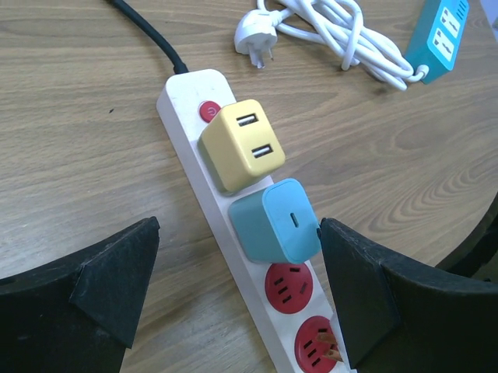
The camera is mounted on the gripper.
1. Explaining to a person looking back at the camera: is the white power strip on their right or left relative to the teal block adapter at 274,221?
right
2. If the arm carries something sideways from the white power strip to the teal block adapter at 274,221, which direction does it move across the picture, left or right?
right
